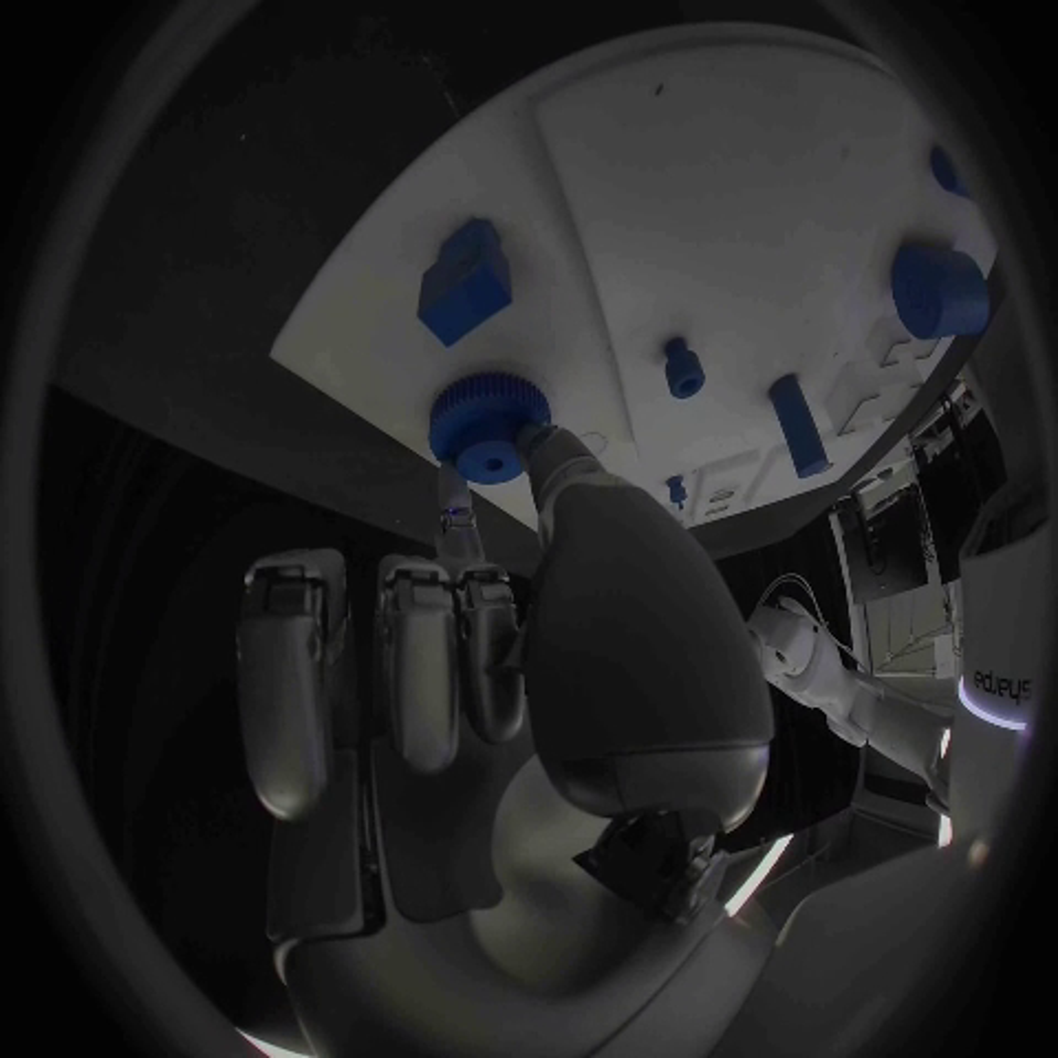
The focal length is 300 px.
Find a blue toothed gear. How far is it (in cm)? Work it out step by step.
Position in the image: (474, 424)
Opposite edges: (439, 398), (514, 440)
Span in the image = √((514 − 439)² + (440 − 398)²) = 86 px
True span ≈ 3.5 cm
Depth = focal length × true span ÷ span in the image = 300 × 3.5 ÷ 86 = 12.2 cm
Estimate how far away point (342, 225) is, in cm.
6.2
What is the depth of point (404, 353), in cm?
10.2
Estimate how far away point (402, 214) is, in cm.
6.0
